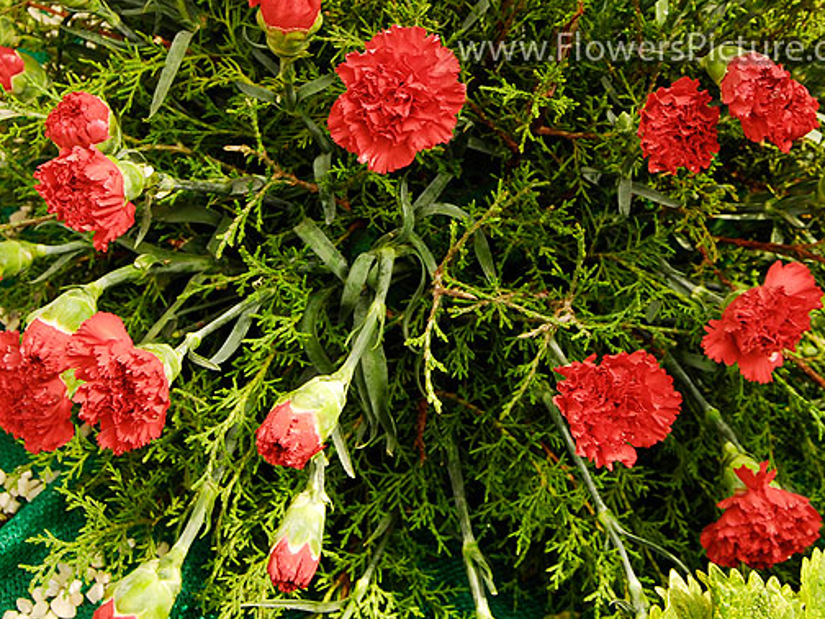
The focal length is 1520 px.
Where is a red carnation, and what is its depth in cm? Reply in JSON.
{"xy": [396, 99], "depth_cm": 64.4}
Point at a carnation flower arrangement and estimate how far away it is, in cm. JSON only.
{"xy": [486, 133], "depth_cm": 81.3}
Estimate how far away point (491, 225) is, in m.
0.778
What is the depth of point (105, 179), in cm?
66.0
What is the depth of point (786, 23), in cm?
79.6
